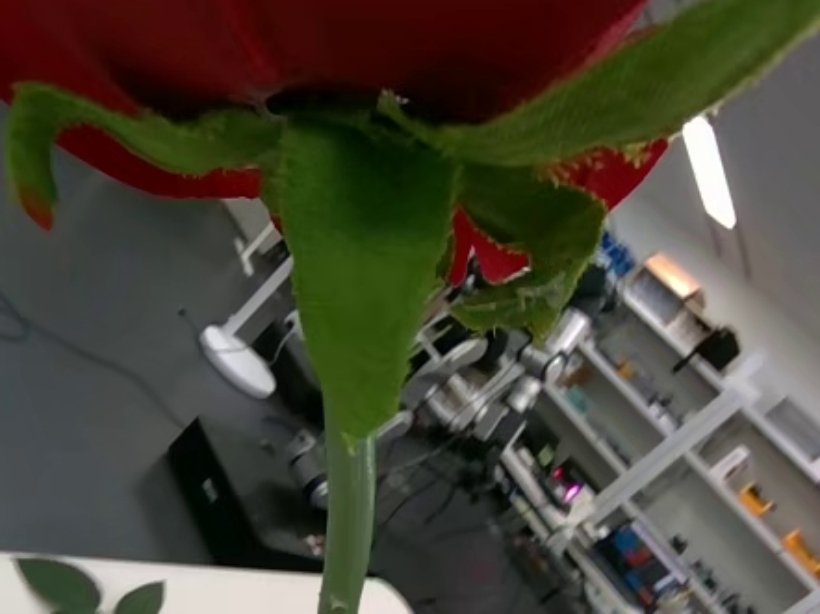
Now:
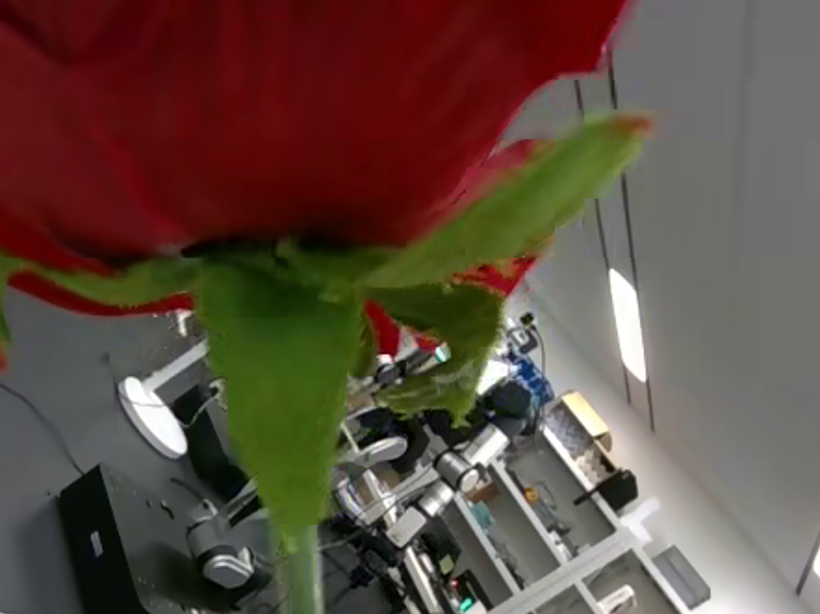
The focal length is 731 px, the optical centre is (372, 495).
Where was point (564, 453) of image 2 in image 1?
[655, 321]
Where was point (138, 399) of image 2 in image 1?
[220, 347]
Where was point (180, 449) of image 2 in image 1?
[269, 388]
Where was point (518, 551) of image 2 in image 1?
[620, 430]
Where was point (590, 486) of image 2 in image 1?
[687, 351]
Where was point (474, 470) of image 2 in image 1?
[557, 358]
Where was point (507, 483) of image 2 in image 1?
[598, 362]
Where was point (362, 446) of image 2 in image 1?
[443, 352]
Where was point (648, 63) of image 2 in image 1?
out of view
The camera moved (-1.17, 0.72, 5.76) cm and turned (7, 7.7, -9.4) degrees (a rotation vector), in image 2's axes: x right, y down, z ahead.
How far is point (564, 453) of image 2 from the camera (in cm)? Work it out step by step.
Same point in image 1: (655, 321)
Lens distortion: small
Corrected for the turn = (655, 321) rotated by (-7, -7.7, 9.4) degrees = (559, 456)
Parallax in x = 559 − 564 = -5 px, too small to triangulate
Estimated depth ≈ 585.4 cm
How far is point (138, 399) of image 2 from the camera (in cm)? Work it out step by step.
Same point in image 1: (220, 347)
Lens distortion: small
Corrected for the turn = (220, 347) rotated by (-7, -7.7, 9.4) degrees = (138, 403)
Parallax in y = 403 − 399 = 4 px, too small to triangulate
Estimated depth ≈ 355.2 cm
